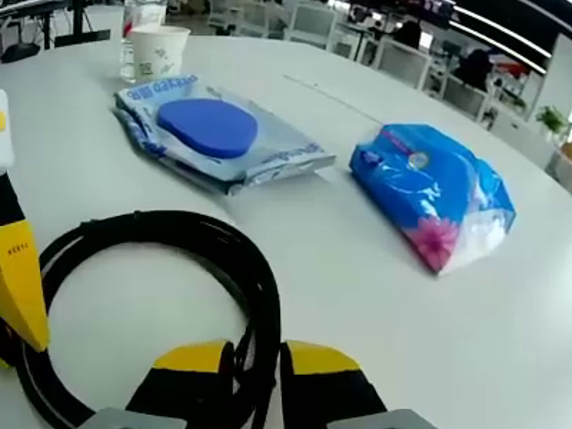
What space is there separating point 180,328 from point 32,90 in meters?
0.41

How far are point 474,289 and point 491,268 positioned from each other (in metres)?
0.05

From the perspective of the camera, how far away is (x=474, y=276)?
0.21 meters

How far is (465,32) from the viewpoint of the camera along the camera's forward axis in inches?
140.34

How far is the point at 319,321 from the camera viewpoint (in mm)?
152

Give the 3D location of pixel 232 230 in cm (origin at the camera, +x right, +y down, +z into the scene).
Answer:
(-2.9, 0.9, 16.2)

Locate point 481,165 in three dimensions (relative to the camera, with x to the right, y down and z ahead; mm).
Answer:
(163, -39, 212)

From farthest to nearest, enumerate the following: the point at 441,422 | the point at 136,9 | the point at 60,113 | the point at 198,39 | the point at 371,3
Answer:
1. the point at 371,3
2. the point at 198,39
3. the point at 136,9
4. the point at 60,113
5. the point at 441,422

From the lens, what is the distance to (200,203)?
199mm

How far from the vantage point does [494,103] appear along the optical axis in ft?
7.31

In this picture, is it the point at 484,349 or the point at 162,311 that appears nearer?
the point at 162,311

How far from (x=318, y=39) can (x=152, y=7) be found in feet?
8.92

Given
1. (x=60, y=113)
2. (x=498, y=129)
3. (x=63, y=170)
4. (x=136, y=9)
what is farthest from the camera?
(x=498, y=129)

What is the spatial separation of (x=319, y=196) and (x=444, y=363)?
0.15m

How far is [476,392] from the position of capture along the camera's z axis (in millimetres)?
132

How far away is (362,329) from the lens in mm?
154

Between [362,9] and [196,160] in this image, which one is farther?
[362,9]

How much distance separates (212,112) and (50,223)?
18.0cm

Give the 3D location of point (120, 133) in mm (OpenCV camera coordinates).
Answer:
(-151, -75, 244)

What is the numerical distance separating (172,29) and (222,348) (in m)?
0.38

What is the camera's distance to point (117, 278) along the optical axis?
0.450 ft

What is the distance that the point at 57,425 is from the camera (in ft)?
0.23

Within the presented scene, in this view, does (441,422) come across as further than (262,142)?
No
